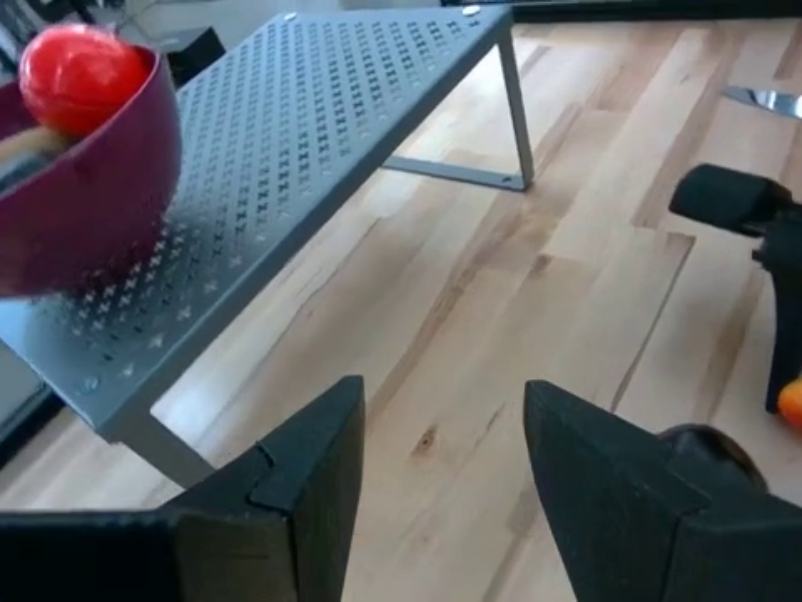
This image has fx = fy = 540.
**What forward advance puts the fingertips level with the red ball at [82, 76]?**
15.8 cm

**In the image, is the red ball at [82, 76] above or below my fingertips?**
Above

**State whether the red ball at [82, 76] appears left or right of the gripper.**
Left

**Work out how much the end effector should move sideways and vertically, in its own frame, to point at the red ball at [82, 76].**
Left 14.8 cm, up 7.0 cm

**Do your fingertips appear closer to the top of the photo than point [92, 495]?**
Yes

